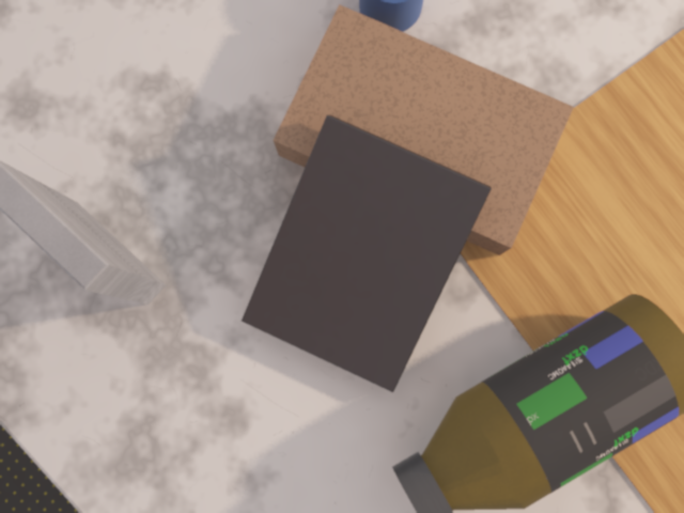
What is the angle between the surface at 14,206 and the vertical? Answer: 90 deg
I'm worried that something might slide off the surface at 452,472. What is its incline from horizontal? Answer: 30 deg
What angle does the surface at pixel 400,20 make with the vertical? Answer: 0 deg
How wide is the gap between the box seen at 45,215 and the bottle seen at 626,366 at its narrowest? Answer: 13.2 centimetres
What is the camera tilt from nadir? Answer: 7 deg
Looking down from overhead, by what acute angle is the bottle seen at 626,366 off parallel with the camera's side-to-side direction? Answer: 30 deg
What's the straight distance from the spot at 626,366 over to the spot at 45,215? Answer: 23.0 centimetres
